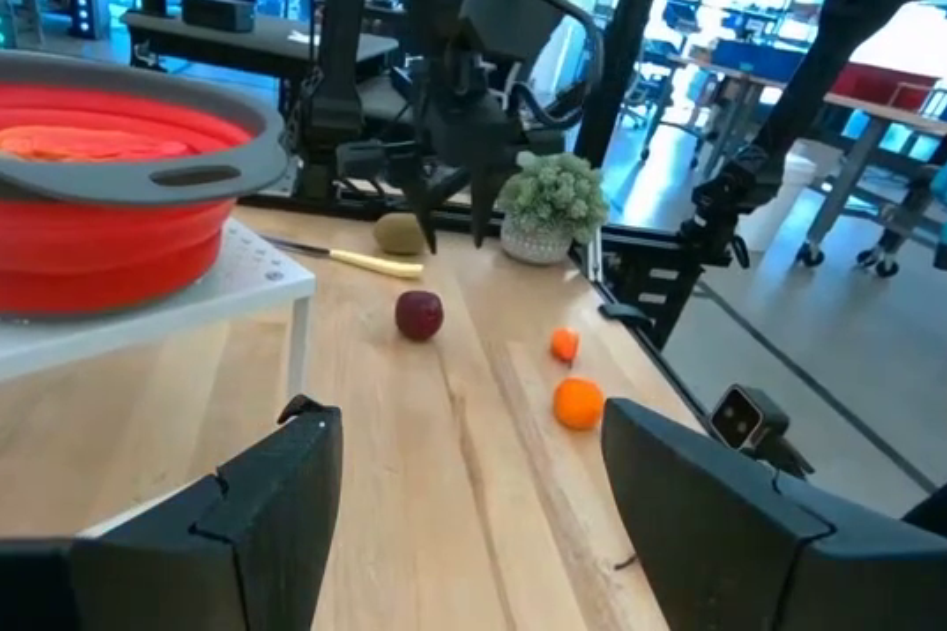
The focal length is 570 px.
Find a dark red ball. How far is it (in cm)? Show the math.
Pixel: (418, 312)
Opposite edges: (419, 291), (419, 341)
Size in pixels = 341 - 291 = 50 px
True size ≈ 4.6 cm
Depth = focal length * true size / size in pixels = 570 * 4.6 / 50 = 52.4 cm
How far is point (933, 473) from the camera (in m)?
1.982
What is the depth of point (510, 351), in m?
0.556
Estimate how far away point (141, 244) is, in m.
0.223
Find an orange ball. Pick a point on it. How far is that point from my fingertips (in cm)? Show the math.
Where the fingertips would meet: pixel (470, 419), depth ≈ 11.0 cm
Orange ball: pixel (579, 399), depth ≈ 46.3 cm
Forward = object depth - fingertip depth = 46.3 - 11.0 = 35.3 cm
Right of the fingertips ≈ 12.1 cm
Down from the fingertips ≈ 4.6 cm
Total distance = sqrt(forward^2 + right^2 + down^2) = sqrt(35.3^2 + 12.1^2 + 4.6^2) = 37.6 cm
